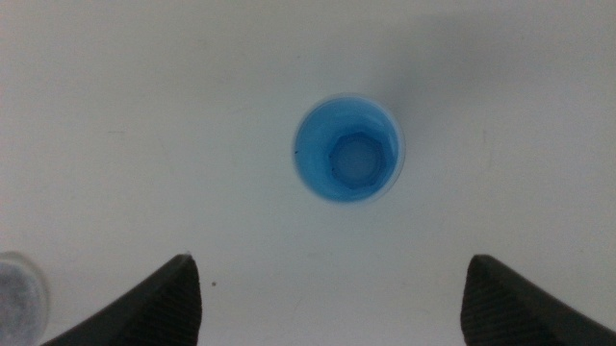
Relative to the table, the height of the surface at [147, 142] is 0.000m.
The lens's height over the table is 0.342m.
